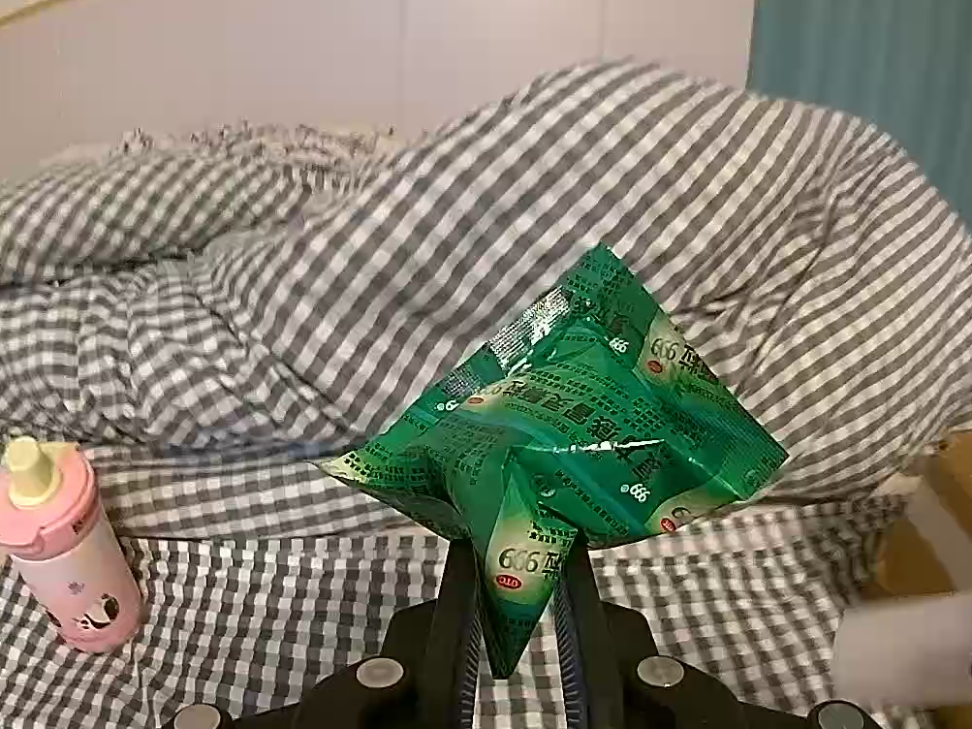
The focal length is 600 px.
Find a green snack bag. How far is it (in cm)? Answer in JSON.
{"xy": [586, 420], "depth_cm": 10.7}
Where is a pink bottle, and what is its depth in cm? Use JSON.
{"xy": [48, 521], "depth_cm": 26.5}
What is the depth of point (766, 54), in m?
1.080
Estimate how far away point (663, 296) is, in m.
0.379
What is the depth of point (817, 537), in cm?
42.7
